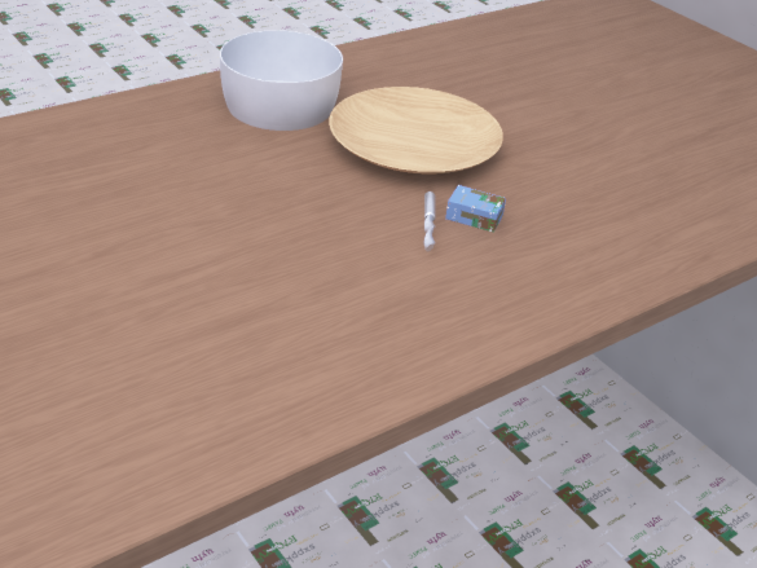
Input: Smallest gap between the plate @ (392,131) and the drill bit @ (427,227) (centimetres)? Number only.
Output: 2.4
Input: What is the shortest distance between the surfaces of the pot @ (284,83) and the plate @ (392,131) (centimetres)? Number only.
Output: 0.9
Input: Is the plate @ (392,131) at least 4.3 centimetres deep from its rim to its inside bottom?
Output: No.
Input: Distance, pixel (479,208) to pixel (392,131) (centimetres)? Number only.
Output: 22.0
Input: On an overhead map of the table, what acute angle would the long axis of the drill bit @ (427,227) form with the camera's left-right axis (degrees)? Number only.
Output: 88
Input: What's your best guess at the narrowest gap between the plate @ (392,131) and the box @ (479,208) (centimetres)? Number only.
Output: 2.8
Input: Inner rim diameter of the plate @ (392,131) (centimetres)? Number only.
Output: 20.5
